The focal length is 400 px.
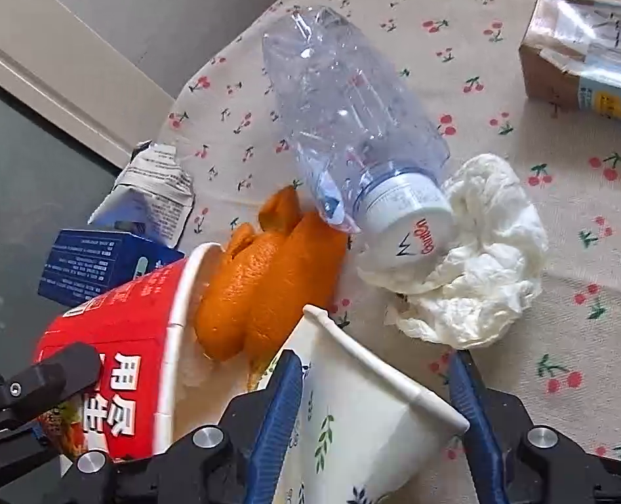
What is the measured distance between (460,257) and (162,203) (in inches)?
8.46

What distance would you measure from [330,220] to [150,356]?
0.282 ft

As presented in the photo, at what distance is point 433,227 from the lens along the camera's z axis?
0.13m

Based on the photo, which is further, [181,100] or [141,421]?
[181,100]

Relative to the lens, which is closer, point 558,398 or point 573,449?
point 573,449

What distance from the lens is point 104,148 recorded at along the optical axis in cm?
30.6

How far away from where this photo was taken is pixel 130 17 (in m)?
0.38

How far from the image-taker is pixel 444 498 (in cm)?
12.4

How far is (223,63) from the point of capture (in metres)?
0.32

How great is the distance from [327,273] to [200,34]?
1.389ft

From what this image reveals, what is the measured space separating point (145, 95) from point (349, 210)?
27.6cm

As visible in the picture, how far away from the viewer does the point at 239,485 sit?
0.228 feet

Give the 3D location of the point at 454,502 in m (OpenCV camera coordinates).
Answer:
(0.050, 0.093, 0.121)

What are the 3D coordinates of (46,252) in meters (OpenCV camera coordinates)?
(-0.239, -0.001, 0.307)

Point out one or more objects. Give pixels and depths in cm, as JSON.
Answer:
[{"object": "crushed paper cup", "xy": [358, 436], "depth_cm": 9.3}]

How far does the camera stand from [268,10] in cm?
35.4

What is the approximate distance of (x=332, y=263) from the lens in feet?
0.59

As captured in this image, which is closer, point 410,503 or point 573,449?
point 573,449
